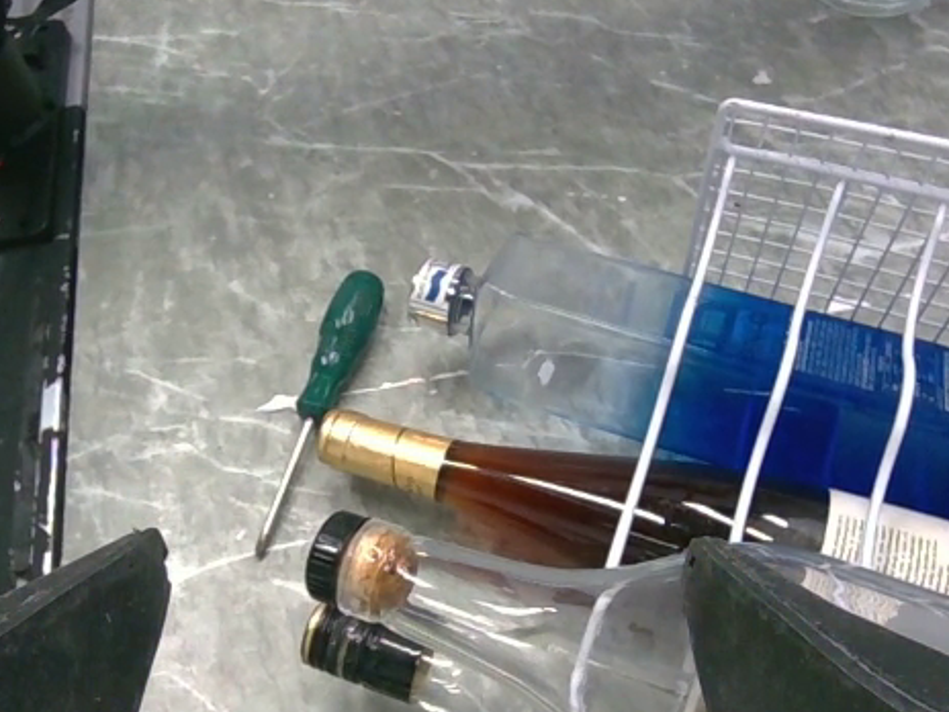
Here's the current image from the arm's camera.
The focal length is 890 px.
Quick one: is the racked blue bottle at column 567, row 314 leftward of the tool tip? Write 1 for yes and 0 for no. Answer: 0
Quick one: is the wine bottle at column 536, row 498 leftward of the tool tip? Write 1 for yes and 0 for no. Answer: 0
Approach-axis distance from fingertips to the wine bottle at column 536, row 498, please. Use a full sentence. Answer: The fingertips would come level with the wine bottle at column 536, row 498 after a forward move of 14.7 centimeters.
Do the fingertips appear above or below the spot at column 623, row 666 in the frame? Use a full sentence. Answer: The fingertips appear above the spot at column 623, row 666 in the frame.
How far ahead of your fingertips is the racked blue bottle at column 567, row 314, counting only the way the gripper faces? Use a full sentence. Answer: Along the tool axis, the racked blue bottle at column 567, row 314 sits beyond the tool tip by 21.0 centimeters.
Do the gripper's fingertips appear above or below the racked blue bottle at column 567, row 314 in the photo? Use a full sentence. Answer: In the photo, the gripper's fingertips are below the racked blue bottle at column 567, row 314.
